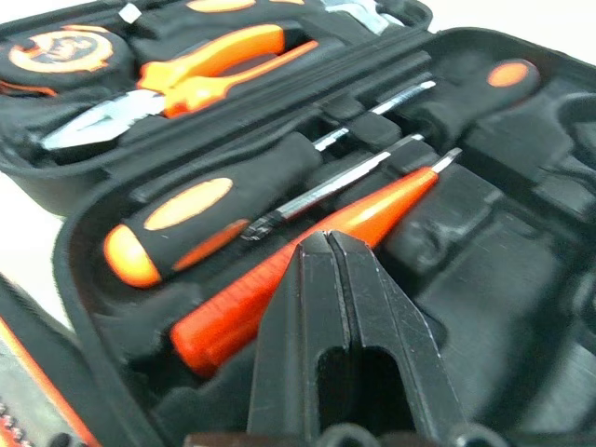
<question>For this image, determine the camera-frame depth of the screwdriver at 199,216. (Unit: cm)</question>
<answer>Estimated at 11.2 centimeters.</answer>
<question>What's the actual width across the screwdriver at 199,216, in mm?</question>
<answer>The screwdriver at 199,216: about 22 millimeters.</answer>
